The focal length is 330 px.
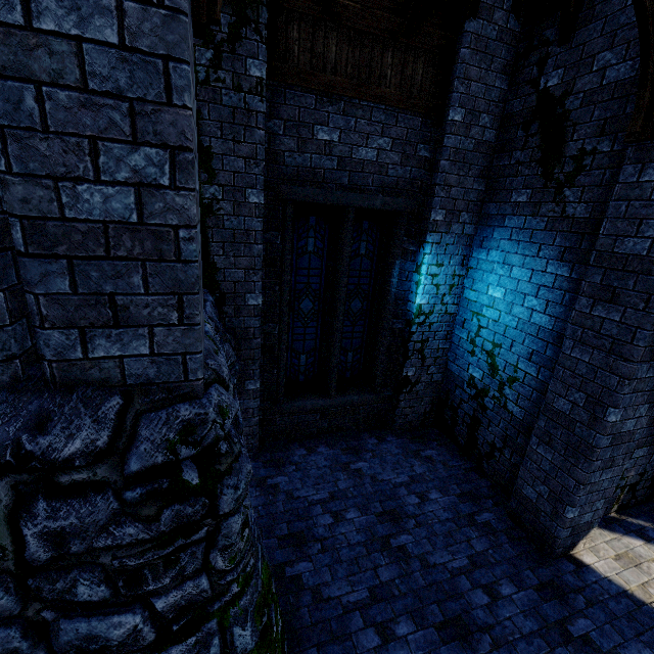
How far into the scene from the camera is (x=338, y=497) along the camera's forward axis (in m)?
5.26

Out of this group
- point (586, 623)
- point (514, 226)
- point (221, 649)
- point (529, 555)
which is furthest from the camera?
point (514, 226)

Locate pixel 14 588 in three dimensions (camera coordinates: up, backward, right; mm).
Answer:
(-1425, -1785, -1704)

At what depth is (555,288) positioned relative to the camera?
185 inches

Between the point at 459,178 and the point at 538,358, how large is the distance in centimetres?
316

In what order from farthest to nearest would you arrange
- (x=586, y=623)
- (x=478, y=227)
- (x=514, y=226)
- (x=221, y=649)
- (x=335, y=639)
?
(x=478, y=227)
(x=514, y=226)
(x=586, y=623)
(x=335, y=639)
(x=221, y=649)

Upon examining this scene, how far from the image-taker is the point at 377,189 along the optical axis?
5383 mm

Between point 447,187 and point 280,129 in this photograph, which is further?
point 447,187

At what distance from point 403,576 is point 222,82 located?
260 inches

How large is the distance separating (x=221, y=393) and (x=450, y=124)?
17.5 feet

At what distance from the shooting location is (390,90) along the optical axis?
4887mm

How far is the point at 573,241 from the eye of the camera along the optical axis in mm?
4434

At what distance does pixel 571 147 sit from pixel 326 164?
3.37m

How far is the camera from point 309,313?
241 inches

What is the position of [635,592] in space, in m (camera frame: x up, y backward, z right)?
(-3.44, -4.24, 3.99)

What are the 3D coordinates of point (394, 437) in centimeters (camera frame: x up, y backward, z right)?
(-231, -682, 142)

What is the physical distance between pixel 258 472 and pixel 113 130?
532 centimetres

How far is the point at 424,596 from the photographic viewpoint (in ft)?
13.0

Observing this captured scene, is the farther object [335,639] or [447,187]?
[447,187]

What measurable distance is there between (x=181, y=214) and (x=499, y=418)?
5874 mm

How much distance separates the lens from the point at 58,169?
152 centimetres

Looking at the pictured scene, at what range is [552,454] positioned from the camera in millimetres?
4484

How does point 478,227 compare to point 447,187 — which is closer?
point 447,187
